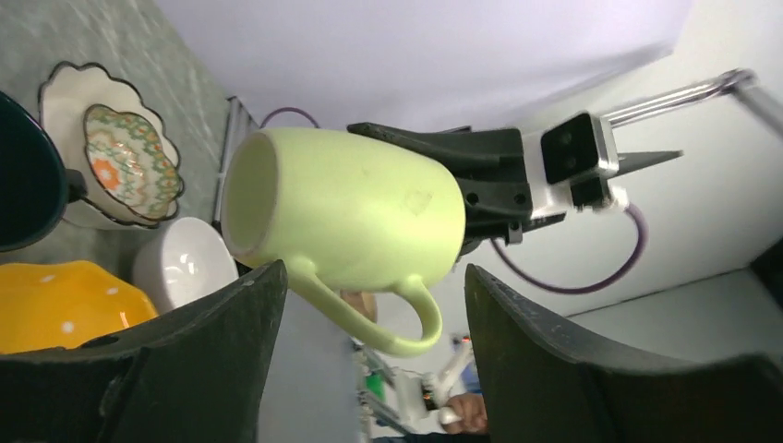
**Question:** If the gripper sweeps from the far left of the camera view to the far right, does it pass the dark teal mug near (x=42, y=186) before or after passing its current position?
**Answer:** before

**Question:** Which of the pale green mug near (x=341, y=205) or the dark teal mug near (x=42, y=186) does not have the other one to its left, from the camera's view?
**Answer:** the dark teal mug

